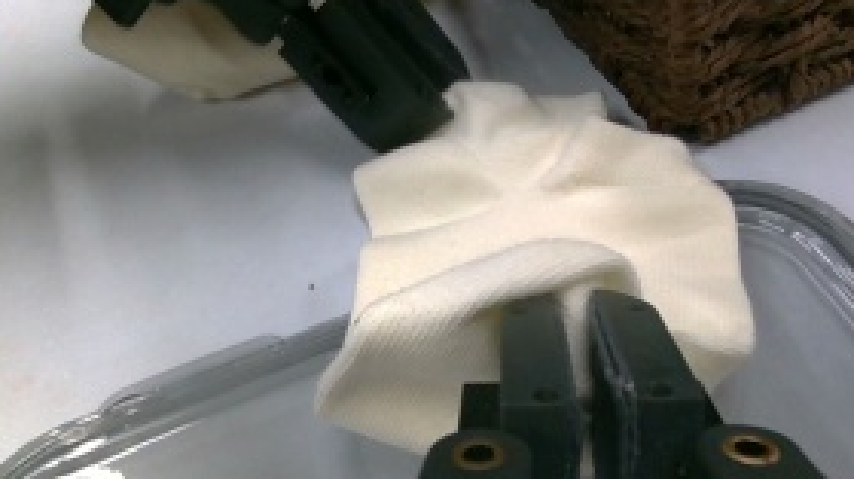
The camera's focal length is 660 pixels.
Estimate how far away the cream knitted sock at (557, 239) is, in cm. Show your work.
Real span ≈ 7.4 cm
Opposite edges: (359, 285), (728, 201)
Span in pixels = √((728 − 359)² + (285 − 201)²) = 378 px
Distance from the camera = focal length × real span / span in pixels = 660 × 7.4 / 378 = 12.9 cm
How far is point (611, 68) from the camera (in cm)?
17.8
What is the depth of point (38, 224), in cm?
19.3
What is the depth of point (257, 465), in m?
0.137
